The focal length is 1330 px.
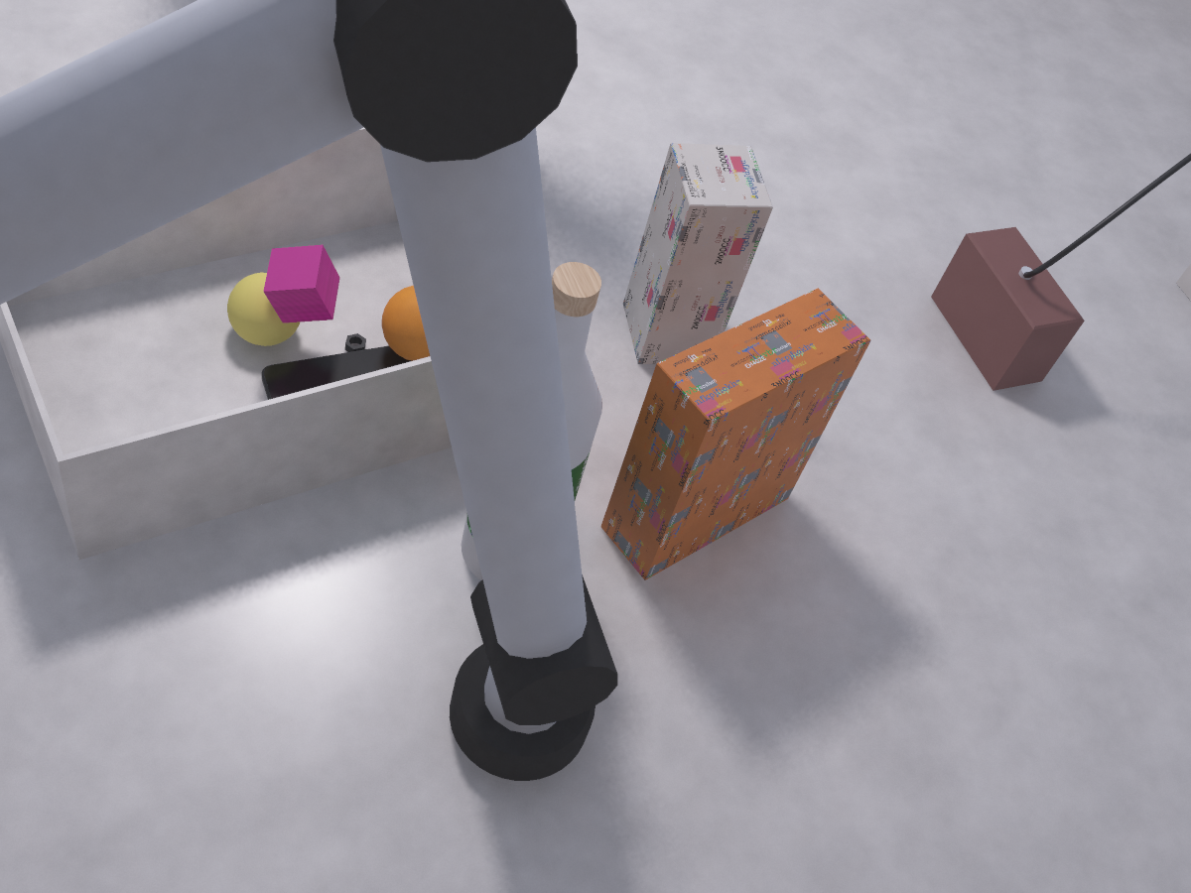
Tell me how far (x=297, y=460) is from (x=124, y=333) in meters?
0.215

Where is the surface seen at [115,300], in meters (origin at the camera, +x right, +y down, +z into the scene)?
(-0.402, -0.123, 1.112)

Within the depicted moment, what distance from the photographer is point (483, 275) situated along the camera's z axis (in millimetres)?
521

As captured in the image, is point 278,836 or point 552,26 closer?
point 552,26

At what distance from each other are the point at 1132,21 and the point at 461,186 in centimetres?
150.4

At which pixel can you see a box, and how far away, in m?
(729,430), 0.920 m

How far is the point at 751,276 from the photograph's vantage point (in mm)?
1281

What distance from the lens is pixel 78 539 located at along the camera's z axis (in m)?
0.944

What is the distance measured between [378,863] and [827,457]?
0.521m

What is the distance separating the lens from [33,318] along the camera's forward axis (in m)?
1.084

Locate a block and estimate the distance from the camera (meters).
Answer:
[302,284], 1.029 meters

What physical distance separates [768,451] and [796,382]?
0.087m

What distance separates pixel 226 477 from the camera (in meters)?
0.972

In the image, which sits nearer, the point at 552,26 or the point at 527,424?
the point at 552,26

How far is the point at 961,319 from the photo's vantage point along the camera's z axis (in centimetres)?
127.1

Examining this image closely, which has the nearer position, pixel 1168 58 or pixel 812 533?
pixel 812 533

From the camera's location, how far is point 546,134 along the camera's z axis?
135.2 cm

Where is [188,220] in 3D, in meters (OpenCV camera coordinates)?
(-0.340, -0.189, 1.109)

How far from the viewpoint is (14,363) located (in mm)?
986
